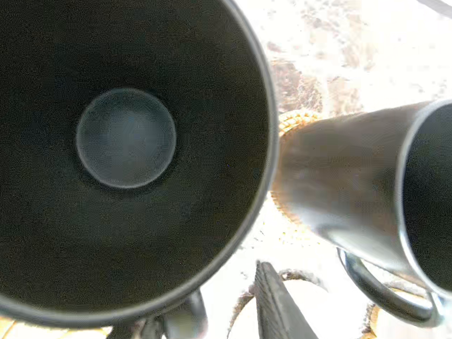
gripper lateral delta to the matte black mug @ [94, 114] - 6.8 cm to the left
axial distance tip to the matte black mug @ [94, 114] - 7.4 cm
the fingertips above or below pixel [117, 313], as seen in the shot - above
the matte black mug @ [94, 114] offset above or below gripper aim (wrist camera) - 3.8 cm up
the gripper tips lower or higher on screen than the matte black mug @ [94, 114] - lower
